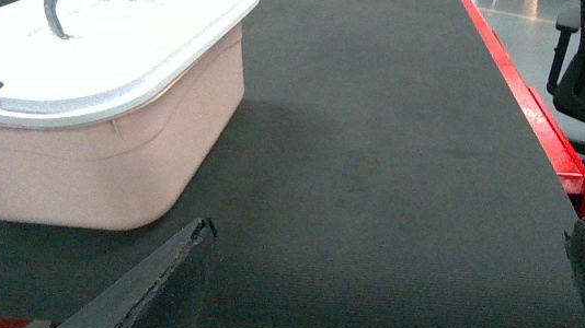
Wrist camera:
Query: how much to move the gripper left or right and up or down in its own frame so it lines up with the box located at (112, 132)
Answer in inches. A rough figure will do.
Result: 7 inches to the left / 4 inches down
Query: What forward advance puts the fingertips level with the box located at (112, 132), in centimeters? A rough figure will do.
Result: about 20 centimeters
